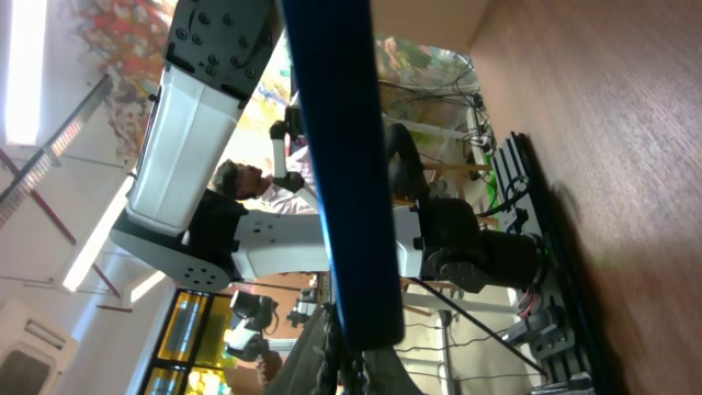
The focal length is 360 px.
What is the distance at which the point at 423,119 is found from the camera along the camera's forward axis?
2.642 meters

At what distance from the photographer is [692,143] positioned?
0.282m

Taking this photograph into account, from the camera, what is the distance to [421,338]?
8.455 feet

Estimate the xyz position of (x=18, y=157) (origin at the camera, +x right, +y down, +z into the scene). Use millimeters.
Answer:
(-2189, -263, 2341)

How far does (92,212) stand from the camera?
321.3cm

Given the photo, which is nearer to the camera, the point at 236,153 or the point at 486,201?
the point at 486,201

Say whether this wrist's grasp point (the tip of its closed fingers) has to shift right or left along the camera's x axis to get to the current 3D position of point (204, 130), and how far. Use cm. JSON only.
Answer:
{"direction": "left", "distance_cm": 10.7}

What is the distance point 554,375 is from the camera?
356 millimetres

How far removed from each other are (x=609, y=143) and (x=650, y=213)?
3.49 inches

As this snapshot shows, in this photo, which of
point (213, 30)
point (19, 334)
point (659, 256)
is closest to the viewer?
point (213, 30)

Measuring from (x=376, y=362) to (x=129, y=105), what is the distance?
350.6 cm

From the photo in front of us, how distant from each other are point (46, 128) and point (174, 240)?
117.86 inches

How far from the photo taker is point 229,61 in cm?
22.4

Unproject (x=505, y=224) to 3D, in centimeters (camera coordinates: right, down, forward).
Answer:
(21.0, 3.7, 47.4)

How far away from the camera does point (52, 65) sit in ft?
8.261

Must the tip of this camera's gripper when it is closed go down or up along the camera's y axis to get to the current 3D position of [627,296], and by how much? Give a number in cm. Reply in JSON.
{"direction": "down", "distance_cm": 5.4}

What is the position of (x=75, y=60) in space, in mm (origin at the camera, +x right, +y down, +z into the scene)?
(-2064, -1030, 2667)

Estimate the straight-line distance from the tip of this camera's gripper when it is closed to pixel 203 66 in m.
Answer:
0.202

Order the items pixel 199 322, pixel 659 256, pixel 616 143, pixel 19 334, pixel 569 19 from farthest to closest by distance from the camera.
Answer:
pixel 199 322 > pixel 19 334 > pixel 569 19 > pixel 616 143 > pixel 659 256

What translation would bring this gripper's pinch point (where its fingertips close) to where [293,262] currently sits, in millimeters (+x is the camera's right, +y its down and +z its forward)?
(-57, 34, 279)

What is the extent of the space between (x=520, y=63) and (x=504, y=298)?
4.532ft

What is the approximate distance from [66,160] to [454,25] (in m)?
3.316

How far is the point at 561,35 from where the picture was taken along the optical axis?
0.464 metres

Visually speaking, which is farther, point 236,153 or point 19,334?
point 236,153

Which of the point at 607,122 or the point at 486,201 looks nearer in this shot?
the point at 607,122

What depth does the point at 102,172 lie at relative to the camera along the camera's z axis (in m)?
3.263

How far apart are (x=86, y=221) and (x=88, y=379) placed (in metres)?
1.484
